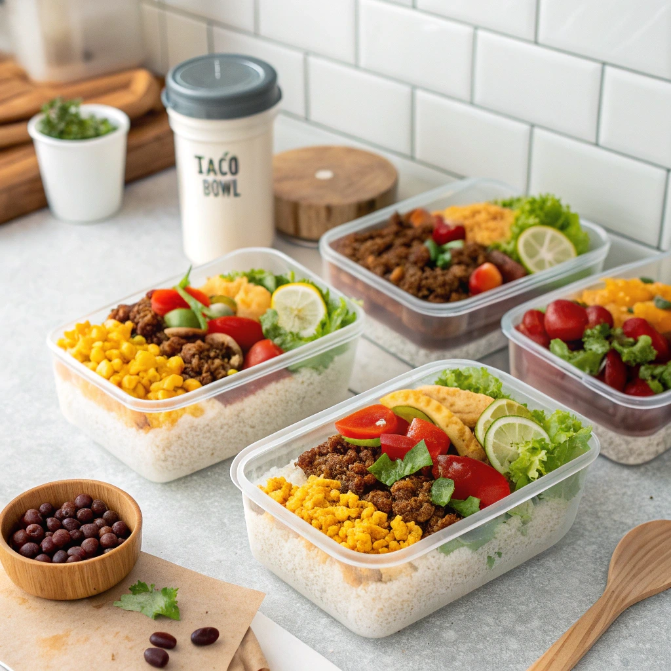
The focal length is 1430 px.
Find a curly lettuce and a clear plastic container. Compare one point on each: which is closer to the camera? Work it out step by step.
Curly lettuce: at (542, 217), depth ≈ 98.8 cm
Clear plastic container: at (419, 563), depth ≈ 76.5 cm
Depths: 76.5 < 98.8
Closer to the camera: clear plastic container
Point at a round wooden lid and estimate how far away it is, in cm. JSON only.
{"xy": [328, 188], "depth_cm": 108.6}
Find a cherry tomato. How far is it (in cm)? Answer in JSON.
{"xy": [472, 478], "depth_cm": 78.6}
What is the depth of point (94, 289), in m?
1.04
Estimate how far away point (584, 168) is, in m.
1.00
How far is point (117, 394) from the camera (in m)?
0.85
